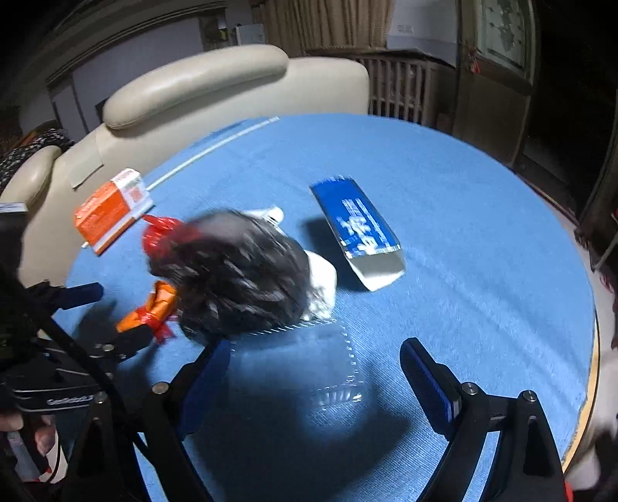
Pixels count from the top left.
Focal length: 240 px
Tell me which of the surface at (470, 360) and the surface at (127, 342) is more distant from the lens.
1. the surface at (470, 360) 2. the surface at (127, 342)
1. the surface at (470, 360)
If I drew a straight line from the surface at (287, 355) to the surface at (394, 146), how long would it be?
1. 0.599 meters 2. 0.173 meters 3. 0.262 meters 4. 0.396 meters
4. 0.396 meters
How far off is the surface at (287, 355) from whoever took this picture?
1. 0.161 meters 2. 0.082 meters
1. 0.161 meters
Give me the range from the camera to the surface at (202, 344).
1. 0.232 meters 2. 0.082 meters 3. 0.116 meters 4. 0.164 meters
4. 0.164 meters
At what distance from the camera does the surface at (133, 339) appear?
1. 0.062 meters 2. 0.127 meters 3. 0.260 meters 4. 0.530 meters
2. 0.127 meters
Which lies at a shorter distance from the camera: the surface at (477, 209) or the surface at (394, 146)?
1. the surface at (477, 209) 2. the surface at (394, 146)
1. the surface at (477, 209)
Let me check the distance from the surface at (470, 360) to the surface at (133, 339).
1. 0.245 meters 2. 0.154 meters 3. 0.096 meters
1. 0.245 meters
